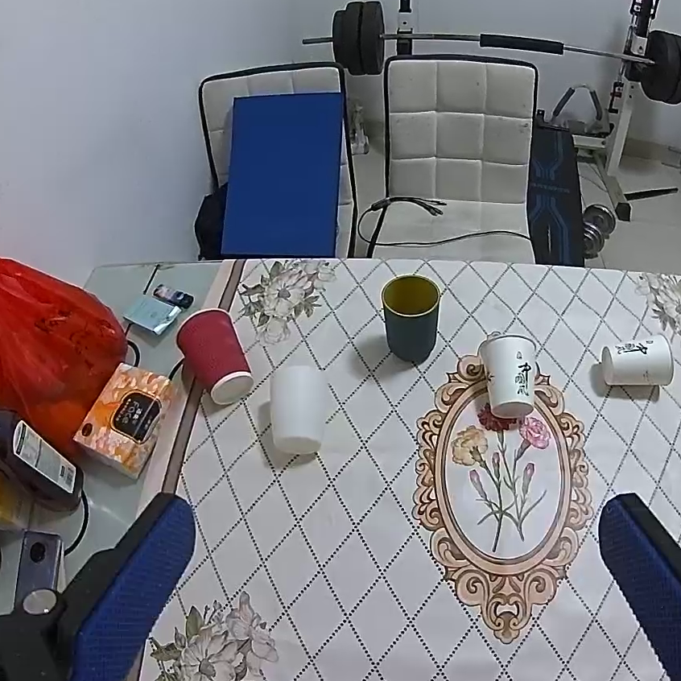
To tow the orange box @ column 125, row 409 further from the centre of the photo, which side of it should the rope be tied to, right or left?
left
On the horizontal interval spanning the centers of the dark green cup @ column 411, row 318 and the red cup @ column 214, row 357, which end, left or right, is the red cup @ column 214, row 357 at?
left
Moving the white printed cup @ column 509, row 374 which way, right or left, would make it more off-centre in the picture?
right
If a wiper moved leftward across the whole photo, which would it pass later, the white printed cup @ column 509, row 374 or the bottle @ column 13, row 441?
the bottle
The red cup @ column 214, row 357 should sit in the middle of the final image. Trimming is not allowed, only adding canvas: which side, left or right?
left
